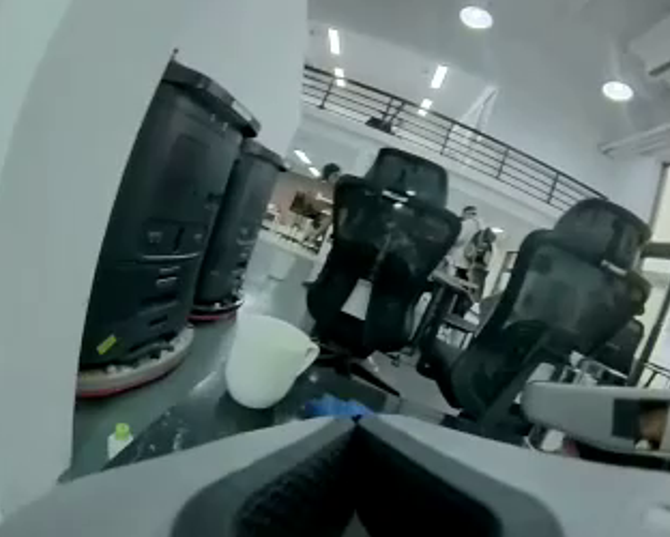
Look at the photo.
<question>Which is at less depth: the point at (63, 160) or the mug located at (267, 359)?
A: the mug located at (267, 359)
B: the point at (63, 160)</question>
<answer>A</answer>
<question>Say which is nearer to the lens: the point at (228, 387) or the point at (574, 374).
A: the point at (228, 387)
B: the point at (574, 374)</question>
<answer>A</answer>
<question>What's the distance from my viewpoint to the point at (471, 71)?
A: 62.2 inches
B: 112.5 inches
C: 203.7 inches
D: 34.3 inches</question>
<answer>C</answer>
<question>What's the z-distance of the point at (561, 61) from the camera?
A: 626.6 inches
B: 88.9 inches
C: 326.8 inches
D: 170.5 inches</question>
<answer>D</answer>
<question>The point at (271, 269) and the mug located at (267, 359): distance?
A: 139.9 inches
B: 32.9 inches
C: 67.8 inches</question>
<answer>A</answer>
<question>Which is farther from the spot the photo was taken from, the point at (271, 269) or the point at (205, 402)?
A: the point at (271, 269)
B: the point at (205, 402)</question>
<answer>A</answer>
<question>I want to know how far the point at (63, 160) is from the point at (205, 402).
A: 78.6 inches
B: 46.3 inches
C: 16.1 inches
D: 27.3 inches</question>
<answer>C</answer>
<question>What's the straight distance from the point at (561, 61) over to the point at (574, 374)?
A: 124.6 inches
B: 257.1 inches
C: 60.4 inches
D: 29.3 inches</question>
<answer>B</answer>
